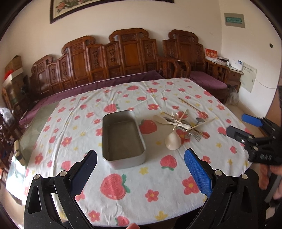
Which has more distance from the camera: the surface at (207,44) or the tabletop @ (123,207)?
the surface at (207,44)
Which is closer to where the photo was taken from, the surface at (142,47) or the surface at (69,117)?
the surface at (69,117)
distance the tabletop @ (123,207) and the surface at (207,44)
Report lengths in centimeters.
approximately 215.9 centimeters
